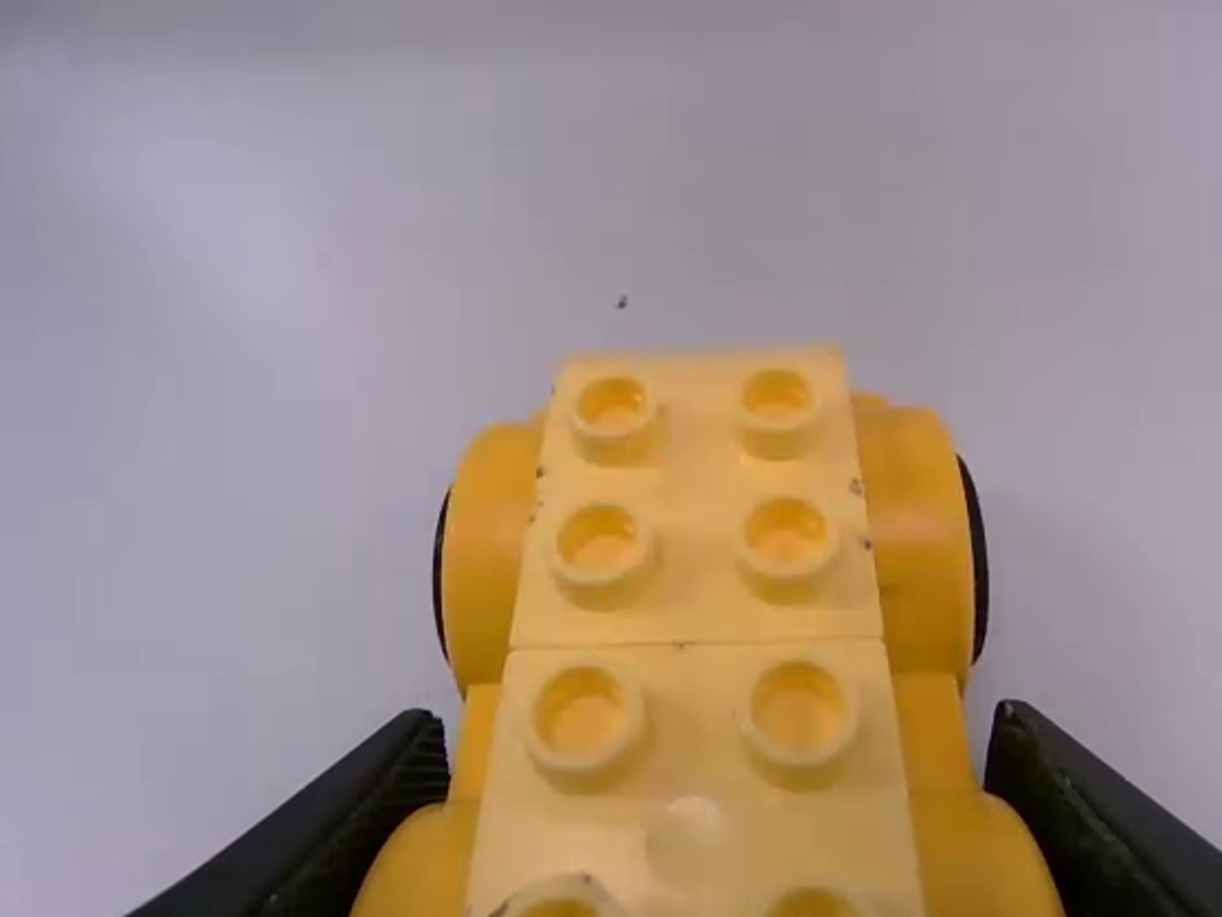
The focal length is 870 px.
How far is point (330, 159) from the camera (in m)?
0.200
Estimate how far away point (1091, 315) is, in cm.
15.4
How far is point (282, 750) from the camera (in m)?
0.111
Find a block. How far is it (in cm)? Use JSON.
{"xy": [695, 801], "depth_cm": 6.3}
